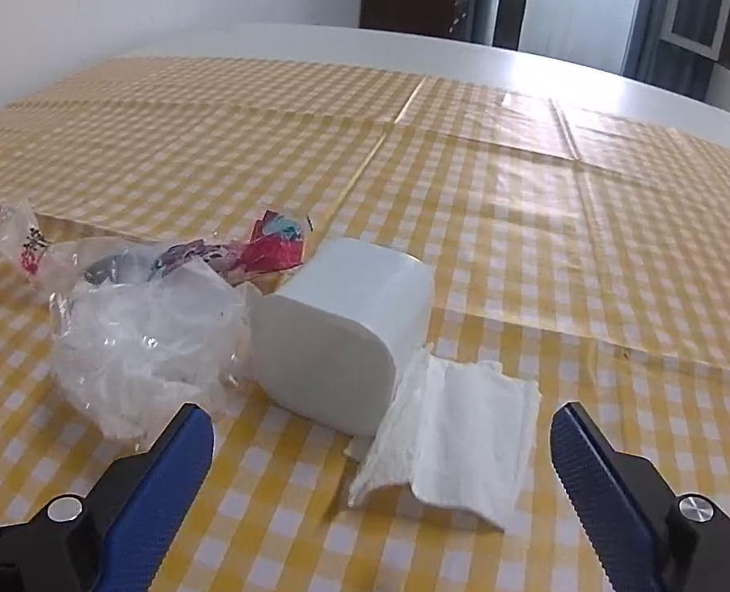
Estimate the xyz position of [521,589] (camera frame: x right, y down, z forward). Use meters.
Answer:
(0.057, 0.110, 0.156)

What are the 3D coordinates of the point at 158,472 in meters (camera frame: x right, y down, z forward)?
(-0.041, 0.035, 0.089)

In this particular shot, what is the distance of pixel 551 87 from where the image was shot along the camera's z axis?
708 millimetres

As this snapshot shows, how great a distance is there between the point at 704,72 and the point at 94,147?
3.247 m

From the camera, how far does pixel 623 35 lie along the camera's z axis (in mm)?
2747

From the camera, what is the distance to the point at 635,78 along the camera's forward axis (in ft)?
8.723

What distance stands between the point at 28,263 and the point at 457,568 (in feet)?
0.880

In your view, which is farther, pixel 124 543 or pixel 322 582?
pixel 322 582

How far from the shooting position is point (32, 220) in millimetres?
254

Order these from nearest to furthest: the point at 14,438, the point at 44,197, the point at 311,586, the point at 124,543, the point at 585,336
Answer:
the point at 124,543 < the point at 311,586 < the point at 14,438 < the point at 585,336 < the point at 44,197

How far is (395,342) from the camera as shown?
0.612 ft

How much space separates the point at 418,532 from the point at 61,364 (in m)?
0.158

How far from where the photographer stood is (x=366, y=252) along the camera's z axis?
0.215 metres

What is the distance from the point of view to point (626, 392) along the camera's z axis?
232mm

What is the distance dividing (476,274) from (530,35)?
3.391 meters

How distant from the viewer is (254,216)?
1.129 ft

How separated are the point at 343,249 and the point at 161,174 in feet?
0.844

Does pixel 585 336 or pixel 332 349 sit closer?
pixel 332 349

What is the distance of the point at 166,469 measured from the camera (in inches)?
3.64

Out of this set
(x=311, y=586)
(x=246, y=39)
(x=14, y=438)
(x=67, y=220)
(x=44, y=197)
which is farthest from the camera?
(x=246, y=39)

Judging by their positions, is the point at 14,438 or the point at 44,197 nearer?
the point at 14,438

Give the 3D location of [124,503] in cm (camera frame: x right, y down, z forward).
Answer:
(-4.4, 3.8, 7.7)

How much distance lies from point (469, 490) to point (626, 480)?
0.349 ft
